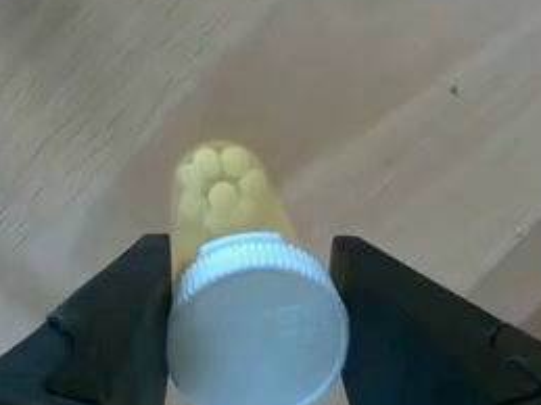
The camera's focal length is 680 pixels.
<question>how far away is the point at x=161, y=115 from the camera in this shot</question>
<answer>~148 mm</answer>
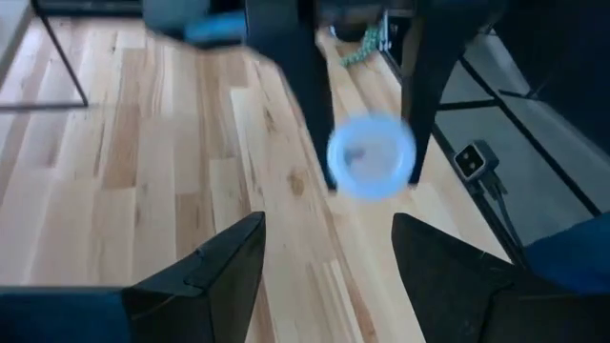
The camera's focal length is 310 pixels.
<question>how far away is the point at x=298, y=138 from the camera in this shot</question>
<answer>~457 mm</answer>
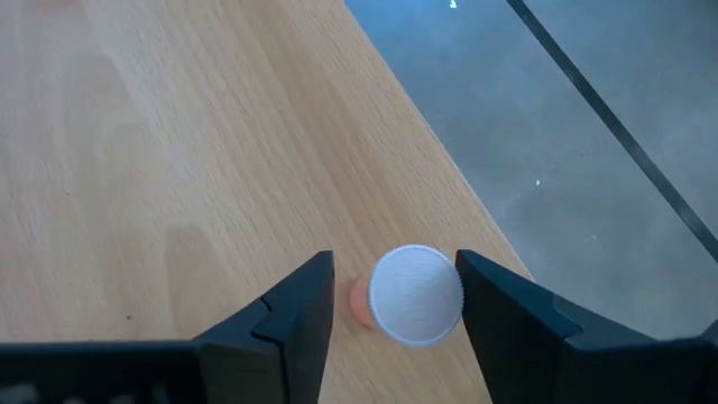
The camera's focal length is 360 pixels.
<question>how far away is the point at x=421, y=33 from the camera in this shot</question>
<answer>~1454 mm</answer>
